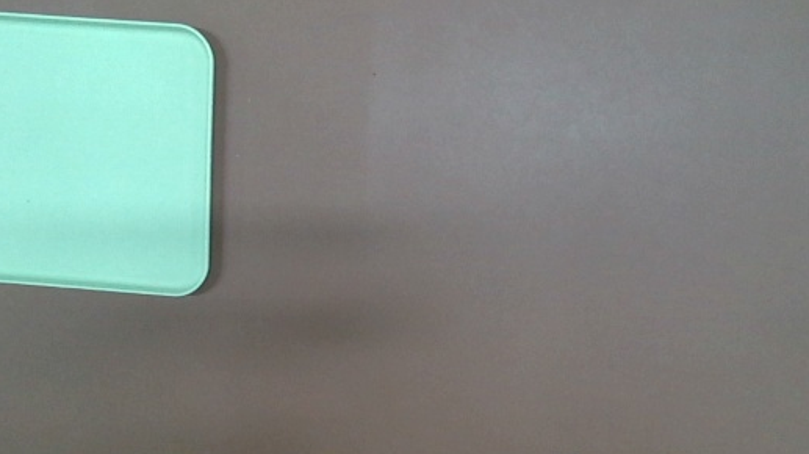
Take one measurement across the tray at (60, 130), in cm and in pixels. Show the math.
Actual span ≈ 26.8 cm
Opposite edges: (49, 285), (67, 18)
Apparent span = √((67 - 49)² + (285 - 18)²) = 268 px
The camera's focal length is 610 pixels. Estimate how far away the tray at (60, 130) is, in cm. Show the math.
Distance = focal length × actual span / apparent span = 610 × 26.8 / 268 = 61.0 cm
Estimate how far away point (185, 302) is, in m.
0.623
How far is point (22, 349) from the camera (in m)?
0.639
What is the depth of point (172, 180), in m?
0.600
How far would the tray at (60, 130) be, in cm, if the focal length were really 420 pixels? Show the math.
Distance = focal length × actual span / apparent span = 420 × 26.8 / 268 = 42.0 cm
